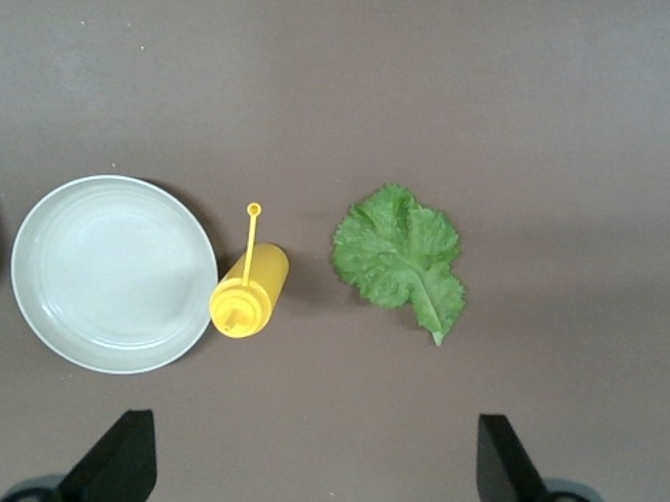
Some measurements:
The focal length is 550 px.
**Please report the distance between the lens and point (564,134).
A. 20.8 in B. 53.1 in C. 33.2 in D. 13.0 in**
A

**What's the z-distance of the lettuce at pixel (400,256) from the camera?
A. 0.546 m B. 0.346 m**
A

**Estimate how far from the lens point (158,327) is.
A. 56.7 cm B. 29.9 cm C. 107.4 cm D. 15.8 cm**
A

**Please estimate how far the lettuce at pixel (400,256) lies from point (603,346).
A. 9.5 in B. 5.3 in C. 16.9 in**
A

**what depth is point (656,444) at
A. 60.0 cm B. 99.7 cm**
A

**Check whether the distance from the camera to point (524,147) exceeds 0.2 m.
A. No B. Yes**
B

